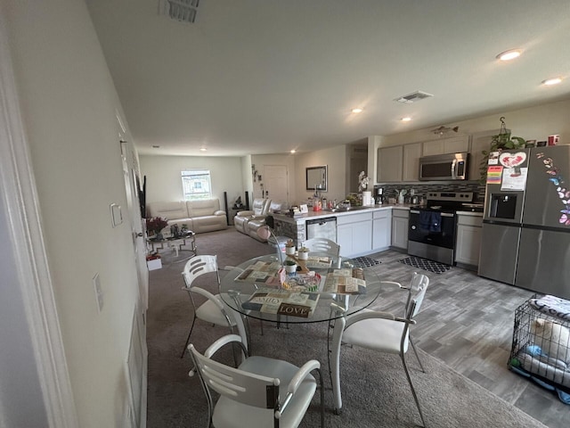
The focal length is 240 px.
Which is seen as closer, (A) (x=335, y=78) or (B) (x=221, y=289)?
(B) (x=221, y=289)

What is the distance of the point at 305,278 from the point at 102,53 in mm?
2110

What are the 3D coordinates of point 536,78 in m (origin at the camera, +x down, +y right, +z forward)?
(-1.31, 2.42, 2.29)

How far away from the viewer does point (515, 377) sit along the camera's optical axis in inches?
68.5

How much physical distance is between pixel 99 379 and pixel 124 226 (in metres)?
1.25

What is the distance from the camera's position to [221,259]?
14.8ft

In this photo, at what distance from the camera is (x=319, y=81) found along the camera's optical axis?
2248mm

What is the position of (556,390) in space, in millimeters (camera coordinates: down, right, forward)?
(1185, 1818, 1597)

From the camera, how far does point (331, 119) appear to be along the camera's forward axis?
359 centimetres

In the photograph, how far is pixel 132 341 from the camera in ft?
4.68

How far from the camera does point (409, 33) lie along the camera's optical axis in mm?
1554

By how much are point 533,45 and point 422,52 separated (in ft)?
2.50

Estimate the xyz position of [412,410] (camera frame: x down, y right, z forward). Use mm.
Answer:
(1239, 807, 1503)

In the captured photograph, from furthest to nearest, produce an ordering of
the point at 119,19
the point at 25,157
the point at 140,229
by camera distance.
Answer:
the point at 140,229
the point at 119,19
the point at 25,157

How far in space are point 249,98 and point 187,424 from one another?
2838 mm

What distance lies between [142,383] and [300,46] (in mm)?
2607

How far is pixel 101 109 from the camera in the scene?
1407 mm

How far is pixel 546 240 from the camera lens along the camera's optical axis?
2.78 metres

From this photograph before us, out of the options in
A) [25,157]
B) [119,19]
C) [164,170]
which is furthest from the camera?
[164,170]

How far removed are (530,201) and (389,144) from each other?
2669mm

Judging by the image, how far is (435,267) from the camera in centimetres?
373

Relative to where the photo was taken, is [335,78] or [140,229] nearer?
[335,78]

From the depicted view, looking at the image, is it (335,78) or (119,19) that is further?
(335,78)
